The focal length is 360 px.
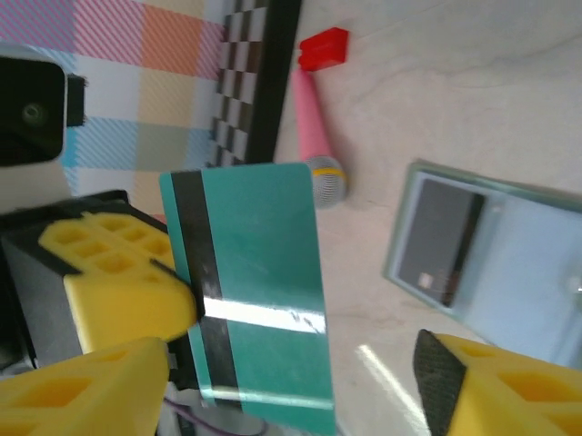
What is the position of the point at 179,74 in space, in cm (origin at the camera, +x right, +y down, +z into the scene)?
(-17.6, -23.8, 58.5)

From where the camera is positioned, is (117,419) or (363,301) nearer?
(117,419)

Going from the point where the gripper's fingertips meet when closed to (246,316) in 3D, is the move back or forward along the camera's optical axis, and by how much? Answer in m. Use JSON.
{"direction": "forward", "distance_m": 0.021}

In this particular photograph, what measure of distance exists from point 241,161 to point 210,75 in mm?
201

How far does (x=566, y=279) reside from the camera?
194 mm

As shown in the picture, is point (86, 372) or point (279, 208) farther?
point (279, 208)

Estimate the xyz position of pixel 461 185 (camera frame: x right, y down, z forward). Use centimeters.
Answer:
(12.5, -2.4, 25.5)

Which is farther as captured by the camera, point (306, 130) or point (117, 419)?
point (306, 130)

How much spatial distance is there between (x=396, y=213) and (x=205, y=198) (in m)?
0.24

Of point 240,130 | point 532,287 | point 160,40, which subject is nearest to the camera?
point 532,287

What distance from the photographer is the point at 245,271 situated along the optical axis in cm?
11.0

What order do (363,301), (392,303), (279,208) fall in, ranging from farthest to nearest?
(363,301) → (392,303) → (279,208)

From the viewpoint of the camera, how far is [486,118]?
9.53 inches

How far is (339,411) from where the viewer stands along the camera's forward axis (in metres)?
0.38

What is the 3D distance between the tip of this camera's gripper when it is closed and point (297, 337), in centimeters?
1.6

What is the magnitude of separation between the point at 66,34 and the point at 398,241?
1.715 feet

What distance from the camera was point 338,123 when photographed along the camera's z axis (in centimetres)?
38.3

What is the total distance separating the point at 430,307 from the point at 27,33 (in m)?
0.59

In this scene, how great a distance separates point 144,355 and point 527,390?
81 millimetres

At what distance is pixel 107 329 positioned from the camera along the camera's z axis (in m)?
0.11

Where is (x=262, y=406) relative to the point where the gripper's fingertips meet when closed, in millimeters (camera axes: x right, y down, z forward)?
(-10, 29, 28)

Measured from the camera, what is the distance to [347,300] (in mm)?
372

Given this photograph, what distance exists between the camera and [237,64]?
524 mm

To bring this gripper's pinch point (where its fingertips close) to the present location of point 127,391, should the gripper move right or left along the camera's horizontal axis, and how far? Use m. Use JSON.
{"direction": "left", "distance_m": 0.034}

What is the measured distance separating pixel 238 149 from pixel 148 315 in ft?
1.41

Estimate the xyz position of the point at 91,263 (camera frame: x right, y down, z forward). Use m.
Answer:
(-0.064, 0.015, 0.117)

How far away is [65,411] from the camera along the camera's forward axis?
0.06m
